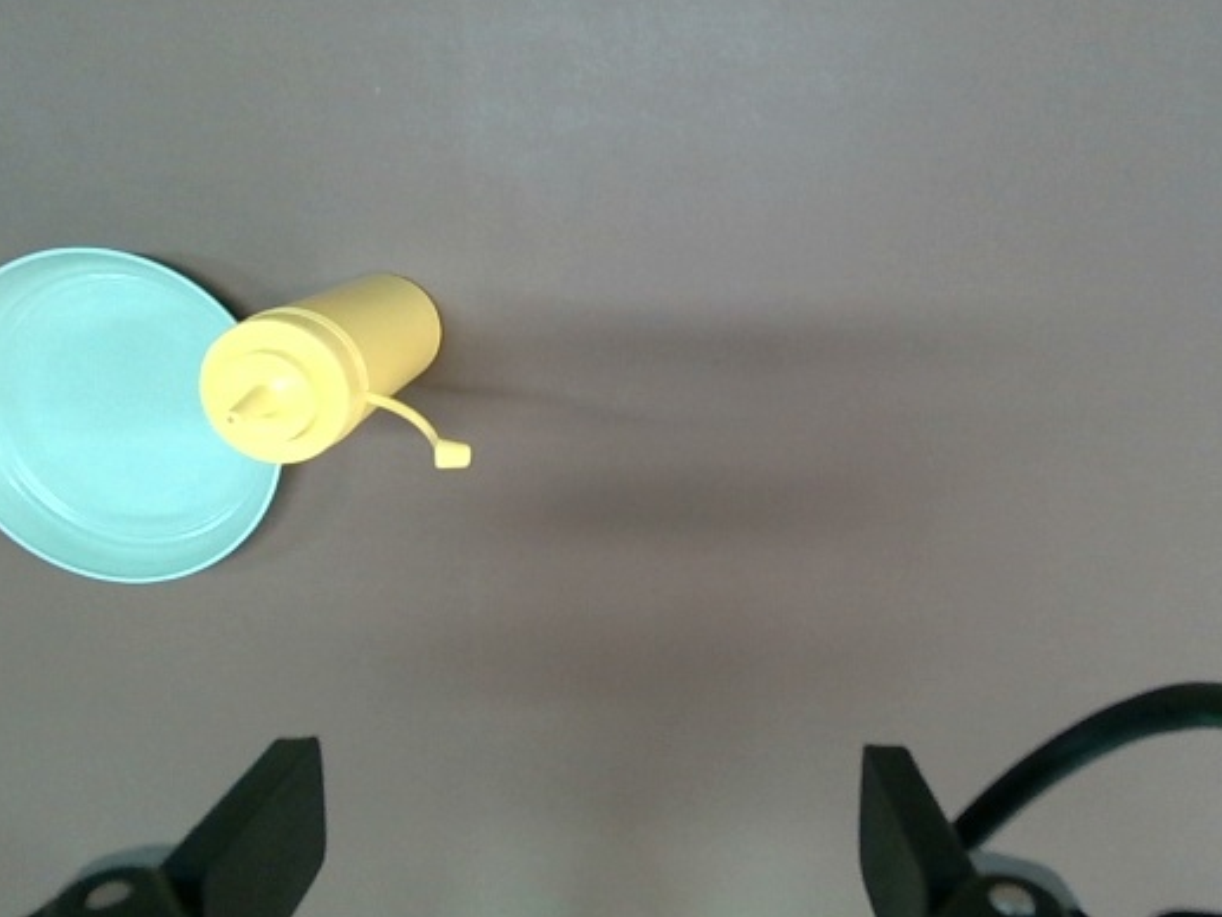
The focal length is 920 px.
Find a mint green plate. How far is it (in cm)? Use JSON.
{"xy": [79, 438], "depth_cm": 54.3}
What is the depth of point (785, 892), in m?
0.638
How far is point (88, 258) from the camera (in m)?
0.499
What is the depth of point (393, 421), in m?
0.545
